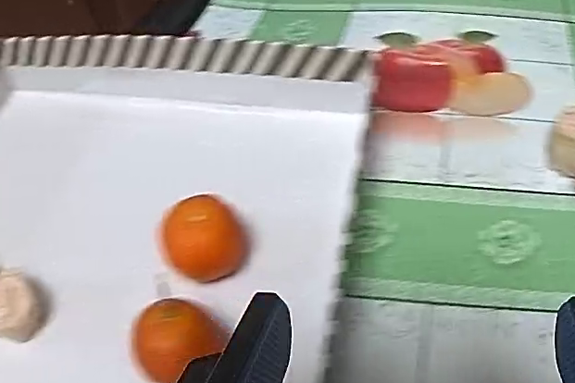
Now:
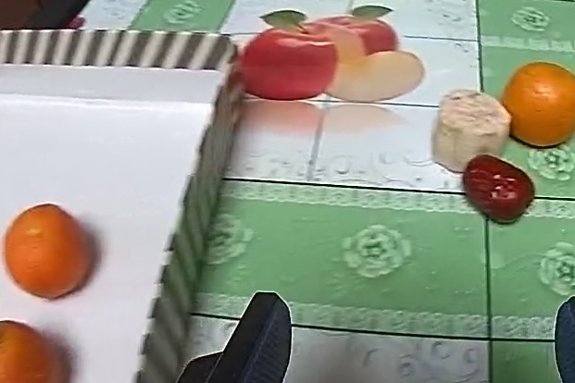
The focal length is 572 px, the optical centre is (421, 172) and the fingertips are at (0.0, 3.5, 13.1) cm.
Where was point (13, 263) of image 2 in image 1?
[172, 247]
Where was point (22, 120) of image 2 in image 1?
[150, 121]
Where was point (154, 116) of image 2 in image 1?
[293, 121]
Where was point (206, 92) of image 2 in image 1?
[352, 101]
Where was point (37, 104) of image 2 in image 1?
[163, 106]
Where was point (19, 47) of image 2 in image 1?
[154, 52]
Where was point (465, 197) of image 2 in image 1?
out of view
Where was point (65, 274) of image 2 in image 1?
[226, 258]
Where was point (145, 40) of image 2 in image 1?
[287, 51]
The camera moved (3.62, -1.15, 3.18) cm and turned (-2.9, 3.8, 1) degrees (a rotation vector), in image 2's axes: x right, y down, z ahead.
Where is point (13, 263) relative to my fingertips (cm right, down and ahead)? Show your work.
In image 1: (172, 247)
Lens distortion: too large to triangulate
Estimated depth ≈ 15.6 cm
Right of the camera ≈ -13.8 cm
Down from the camera ≈ 3.1 cm
Offset = (right, down, depth) − fingertips = (-13.8, 3.1, 15.6) − (0.0, 3.5, 13.1) = (-13.8, -0.4, 2.5) cm
Is that point where the fingertips would close? no
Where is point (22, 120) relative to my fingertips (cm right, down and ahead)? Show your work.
In image 1: (150, 121)
Lens distortion: too large to triangulate
Estimated depth ≈ 22.2 cm
Right of the camera ≈ -18.8 cm
Down from the camera ≈ -2.5 cm
Offset = (right, down, depth) − fingertips = (-18.8, -2.5, 22.2) − (0.0, 3.5, 13.1) = (-18.8, -6.0, 9.1) cm
Is that point where the fingertips would close? no
